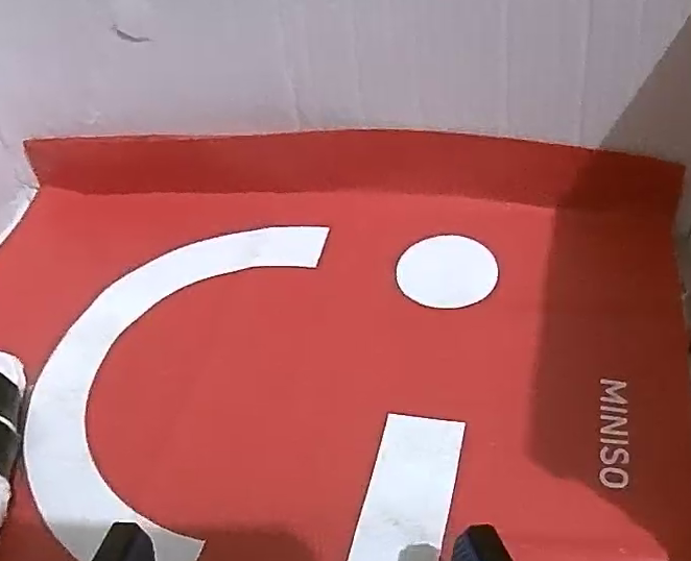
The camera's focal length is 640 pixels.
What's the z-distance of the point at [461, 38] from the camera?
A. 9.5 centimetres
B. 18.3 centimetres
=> B. 18.3 centimetres
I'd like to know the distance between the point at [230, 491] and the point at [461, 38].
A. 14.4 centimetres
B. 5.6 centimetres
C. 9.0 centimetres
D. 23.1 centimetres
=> A. 14.4 centimetres
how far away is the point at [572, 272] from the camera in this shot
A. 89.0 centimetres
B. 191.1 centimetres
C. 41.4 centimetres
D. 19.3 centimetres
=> D. 19.3 centimetres
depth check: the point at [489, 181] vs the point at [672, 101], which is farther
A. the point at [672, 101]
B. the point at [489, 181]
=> B. the point at [489, 181]
